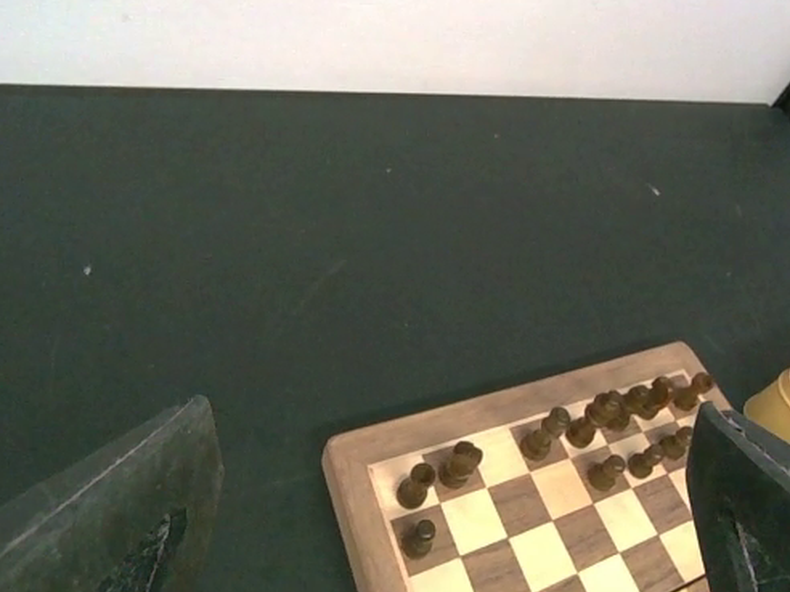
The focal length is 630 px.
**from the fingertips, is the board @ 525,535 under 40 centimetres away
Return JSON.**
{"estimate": true}

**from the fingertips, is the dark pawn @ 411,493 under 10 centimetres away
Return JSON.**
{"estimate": false}

